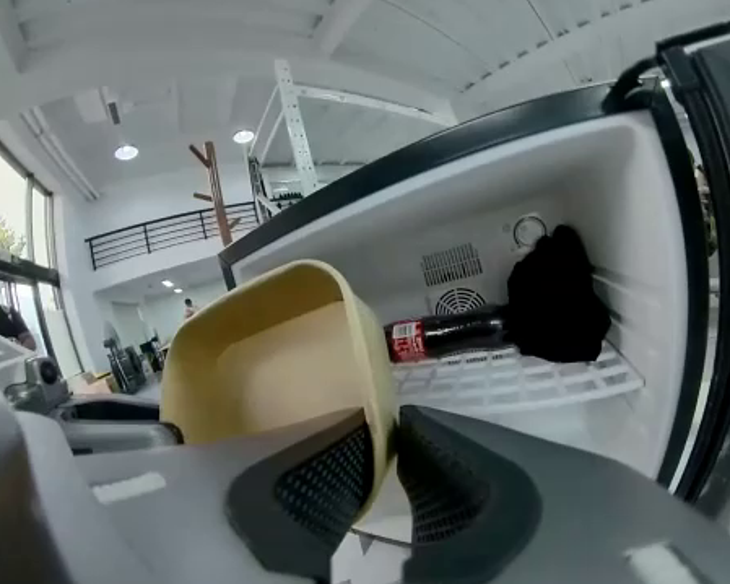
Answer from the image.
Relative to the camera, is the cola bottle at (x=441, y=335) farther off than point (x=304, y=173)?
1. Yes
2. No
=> 2
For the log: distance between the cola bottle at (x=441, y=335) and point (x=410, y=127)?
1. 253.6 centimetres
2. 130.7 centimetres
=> 2
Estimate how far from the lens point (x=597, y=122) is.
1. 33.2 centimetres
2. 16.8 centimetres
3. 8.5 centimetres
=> 3
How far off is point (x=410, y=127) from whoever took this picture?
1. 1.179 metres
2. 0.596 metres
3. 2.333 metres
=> 1
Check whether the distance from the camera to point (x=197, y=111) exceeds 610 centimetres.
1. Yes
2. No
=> 2
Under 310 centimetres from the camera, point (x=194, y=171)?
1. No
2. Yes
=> 1
